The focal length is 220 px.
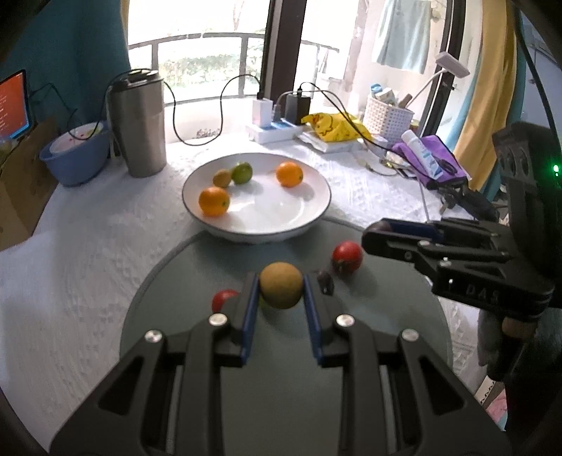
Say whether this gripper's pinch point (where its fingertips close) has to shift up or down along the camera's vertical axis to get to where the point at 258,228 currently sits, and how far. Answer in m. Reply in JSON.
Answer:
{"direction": "up", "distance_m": 0.032}

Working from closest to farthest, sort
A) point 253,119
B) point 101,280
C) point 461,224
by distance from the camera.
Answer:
point 461,224 → point 101,280 → point 253,119

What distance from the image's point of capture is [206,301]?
0.559 ft

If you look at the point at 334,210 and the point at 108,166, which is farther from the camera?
the point at 108,166

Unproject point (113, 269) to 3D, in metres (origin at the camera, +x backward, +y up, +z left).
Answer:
(-0.173, -0.046, 0.174)

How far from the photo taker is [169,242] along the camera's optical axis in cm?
21.2

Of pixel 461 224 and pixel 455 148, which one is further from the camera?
pixel 455 148

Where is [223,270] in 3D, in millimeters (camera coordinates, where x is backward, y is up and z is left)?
(-195, -42, 52)

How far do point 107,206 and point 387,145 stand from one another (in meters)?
0.566

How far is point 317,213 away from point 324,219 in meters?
0.031

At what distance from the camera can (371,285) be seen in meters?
0.199

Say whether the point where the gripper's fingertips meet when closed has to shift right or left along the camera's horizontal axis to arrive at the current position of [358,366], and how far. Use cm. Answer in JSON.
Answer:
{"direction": "right", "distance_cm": 2.5}

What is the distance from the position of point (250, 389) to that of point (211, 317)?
0.305 ft

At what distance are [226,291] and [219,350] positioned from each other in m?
0.093

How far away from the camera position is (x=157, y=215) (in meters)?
0.238

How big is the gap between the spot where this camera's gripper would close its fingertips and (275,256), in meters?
0.084

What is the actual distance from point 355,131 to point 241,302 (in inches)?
16.72

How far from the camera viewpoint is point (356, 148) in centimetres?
43.0

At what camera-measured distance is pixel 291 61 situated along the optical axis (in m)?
0.405

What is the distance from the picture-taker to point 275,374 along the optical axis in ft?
0.437

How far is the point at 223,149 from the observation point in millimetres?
380

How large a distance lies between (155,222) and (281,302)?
0.648 feet

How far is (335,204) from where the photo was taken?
29.0 centimetres

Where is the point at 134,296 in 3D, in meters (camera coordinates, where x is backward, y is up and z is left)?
(-0.158, -0.065, 0.134)

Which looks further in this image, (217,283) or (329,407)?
(217,283)

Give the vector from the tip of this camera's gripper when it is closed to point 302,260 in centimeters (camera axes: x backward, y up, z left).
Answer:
(-8.4, 0.0, -2.4)

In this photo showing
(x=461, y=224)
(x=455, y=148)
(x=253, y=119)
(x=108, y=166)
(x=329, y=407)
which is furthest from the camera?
(x=455, y=148)
